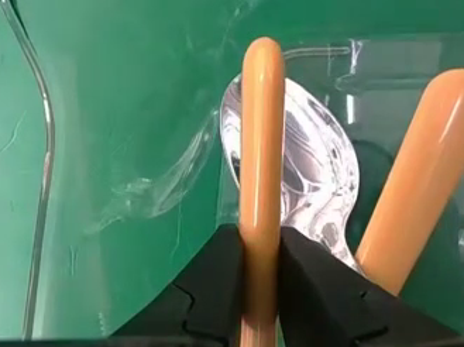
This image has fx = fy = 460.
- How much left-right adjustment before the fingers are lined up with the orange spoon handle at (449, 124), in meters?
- 0.06 m right
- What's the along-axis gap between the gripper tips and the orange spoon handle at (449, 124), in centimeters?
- 3 cm
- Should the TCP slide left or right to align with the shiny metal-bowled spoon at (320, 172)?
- right
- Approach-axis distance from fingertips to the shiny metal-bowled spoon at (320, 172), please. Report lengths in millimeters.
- 36 mm
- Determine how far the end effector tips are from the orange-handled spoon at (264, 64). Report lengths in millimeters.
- 42 mm
